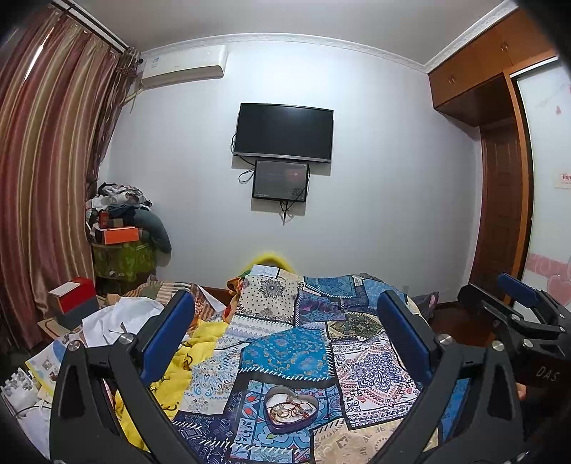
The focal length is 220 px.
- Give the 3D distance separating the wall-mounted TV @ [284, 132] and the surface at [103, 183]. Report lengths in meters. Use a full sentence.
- A string stretched from the wall-mounted TV @ [284, 132] to the surface at [103, 183] would measure 1.72 meters.
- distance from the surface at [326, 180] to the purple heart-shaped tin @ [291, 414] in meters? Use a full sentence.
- The distance from the surface at [326, 180] to the purple heart-shaped tin @ [291, 414] is 1.58 meters.
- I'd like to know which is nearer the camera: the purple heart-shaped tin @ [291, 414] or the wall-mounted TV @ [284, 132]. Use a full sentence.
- Of the purple heart-shaped tin @ [291, 414] and the wall-mounted TV @ [284, 132], the camera is closer to the purple heart-shaped tin.
